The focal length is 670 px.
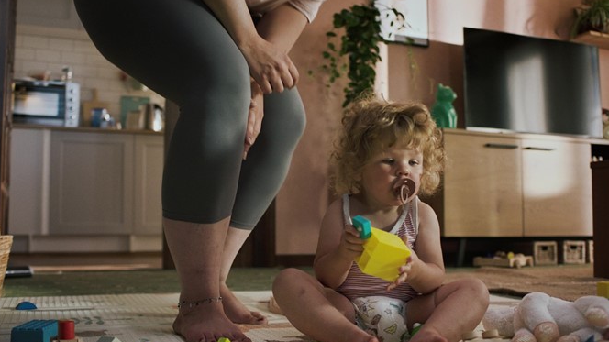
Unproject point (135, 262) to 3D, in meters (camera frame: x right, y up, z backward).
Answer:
(-0.97, -0.53, -3.87)

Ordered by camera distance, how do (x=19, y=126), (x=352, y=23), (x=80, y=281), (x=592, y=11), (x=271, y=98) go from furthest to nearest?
(x=19, y=126)
(x=352, y=23)
(x=80, y=281)
(x=271, y=98)
(x=592, y=11)

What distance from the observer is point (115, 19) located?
924 mm

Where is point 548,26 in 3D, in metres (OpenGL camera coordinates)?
(0.38, 0.23, -1.05)

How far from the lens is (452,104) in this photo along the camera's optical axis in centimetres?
299

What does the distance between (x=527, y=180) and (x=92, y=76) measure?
3.12 metres

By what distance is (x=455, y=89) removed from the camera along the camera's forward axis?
2.98 meters

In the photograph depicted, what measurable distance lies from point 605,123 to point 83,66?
3.97m

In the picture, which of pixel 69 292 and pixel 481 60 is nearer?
pixel 69 292

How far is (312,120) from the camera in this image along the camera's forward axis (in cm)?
275

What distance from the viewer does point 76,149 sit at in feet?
12.7

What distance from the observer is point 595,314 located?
2.41 ft

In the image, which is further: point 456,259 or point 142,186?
point 142,186

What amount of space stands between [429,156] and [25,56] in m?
4.13

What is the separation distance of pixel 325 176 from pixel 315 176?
0.21ft

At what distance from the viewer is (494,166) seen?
9.16ft

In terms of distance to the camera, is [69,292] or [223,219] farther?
[69,292]

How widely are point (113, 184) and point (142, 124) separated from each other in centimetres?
58

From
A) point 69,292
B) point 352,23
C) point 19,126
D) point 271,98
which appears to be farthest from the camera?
point 19,126

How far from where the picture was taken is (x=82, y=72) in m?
4.63

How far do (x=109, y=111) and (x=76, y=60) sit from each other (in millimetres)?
426

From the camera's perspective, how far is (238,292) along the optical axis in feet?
5.40

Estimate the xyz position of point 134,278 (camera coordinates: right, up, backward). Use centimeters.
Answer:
(-56, -36, -224)
